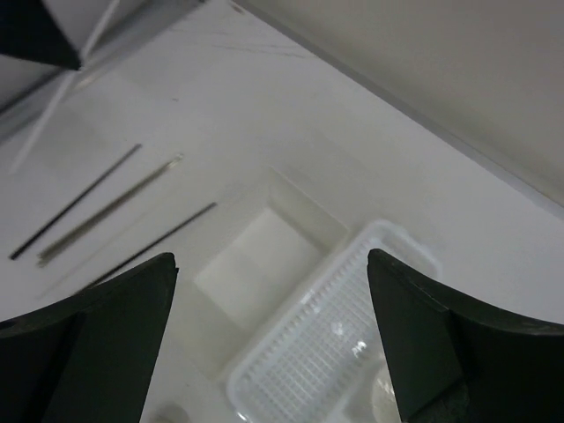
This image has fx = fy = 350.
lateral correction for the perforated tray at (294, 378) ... Right
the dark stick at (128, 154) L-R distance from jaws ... Left: 22.4 cm
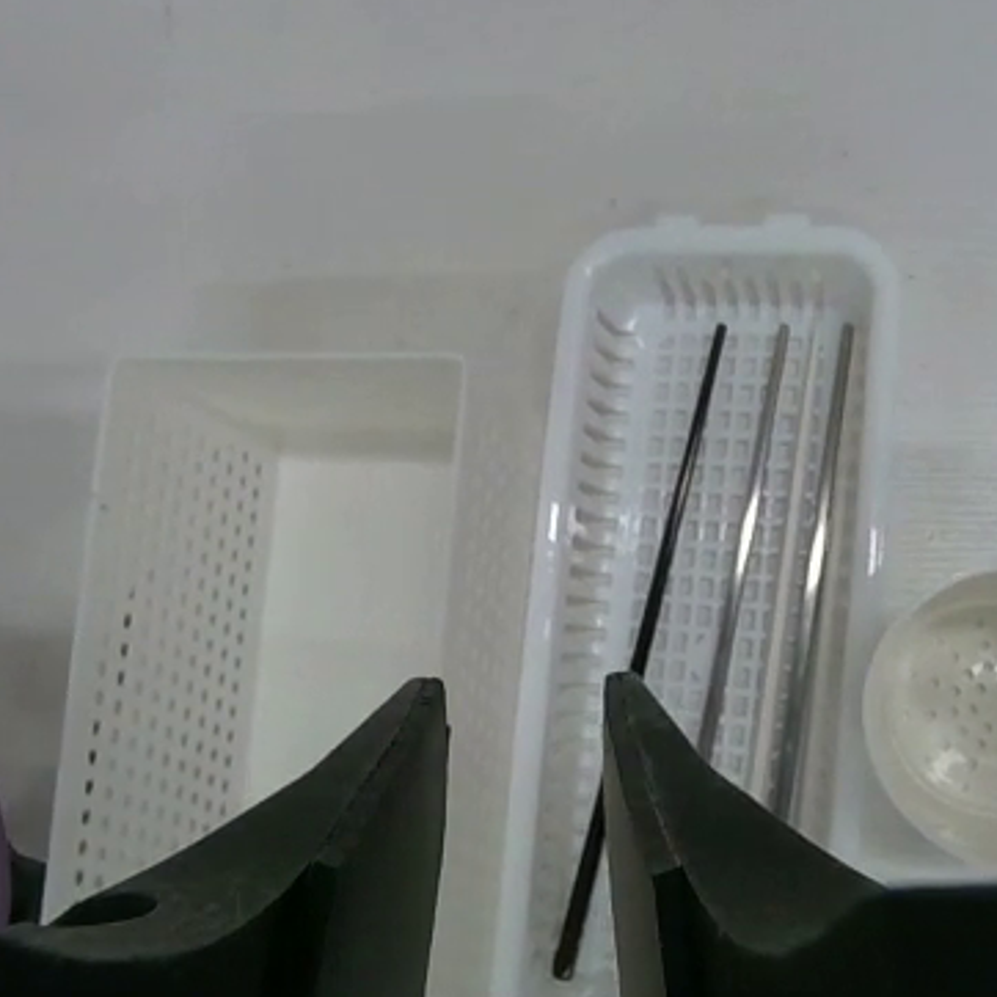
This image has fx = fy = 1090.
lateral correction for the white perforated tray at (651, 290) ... Right
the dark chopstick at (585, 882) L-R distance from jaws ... Right: 1.3 cm
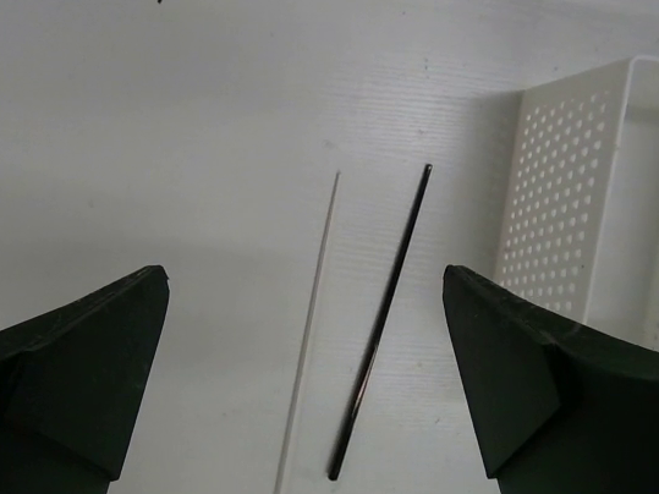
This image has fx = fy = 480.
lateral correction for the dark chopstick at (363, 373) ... Right
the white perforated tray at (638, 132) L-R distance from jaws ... Right: 22.5 cm
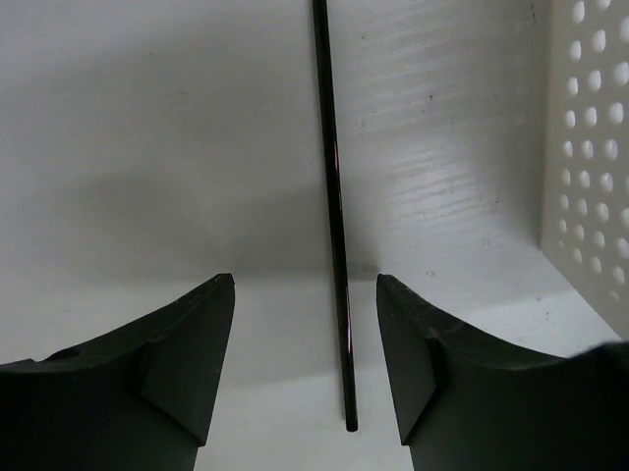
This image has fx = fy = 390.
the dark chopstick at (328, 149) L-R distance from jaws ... Right: 1.0 cm
